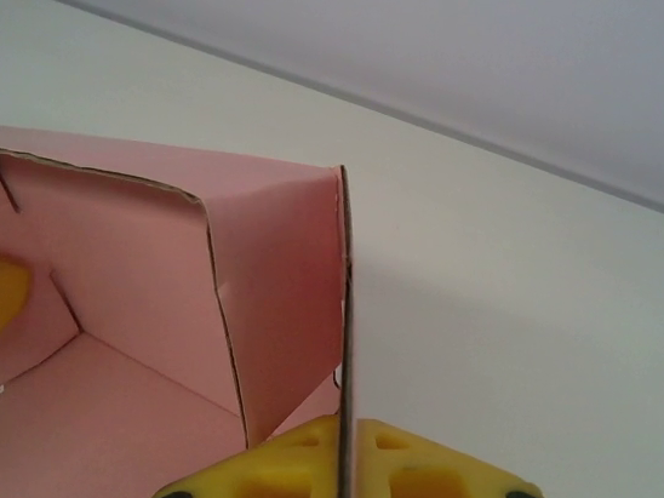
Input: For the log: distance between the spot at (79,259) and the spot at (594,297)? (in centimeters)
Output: approx. 39.7 centimeters
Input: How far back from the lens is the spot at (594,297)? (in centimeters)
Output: approx. 40.7 centimeters
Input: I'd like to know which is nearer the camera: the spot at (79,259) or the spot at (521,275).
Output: the spot at (79,259)
